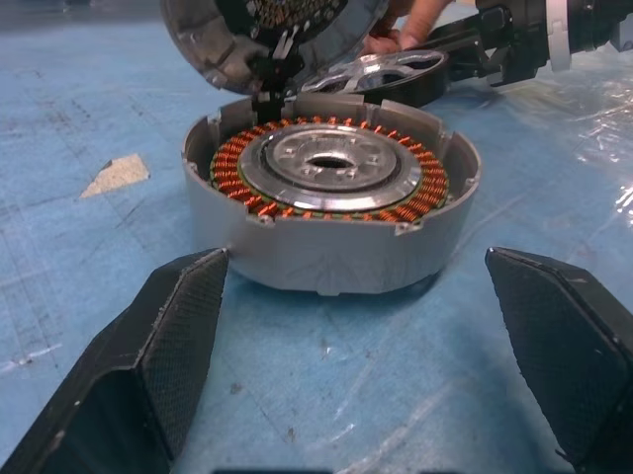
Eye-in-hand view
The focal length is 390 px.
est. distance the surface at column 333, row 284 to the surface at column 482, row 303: 50 millimeters
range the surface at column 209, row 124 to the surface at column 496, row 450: 130 millimeters
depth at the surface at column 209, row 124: 139 millimeters
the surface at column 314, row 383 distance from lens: 99 millimeters
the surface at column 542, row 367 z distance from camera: 78 millimeters
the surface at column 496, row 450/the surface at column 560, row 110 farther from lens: The surface at column 560, row 110
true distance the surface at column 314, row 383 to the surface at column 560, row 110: 260 millimeters
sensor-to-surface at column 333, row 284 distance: 109 millimeters
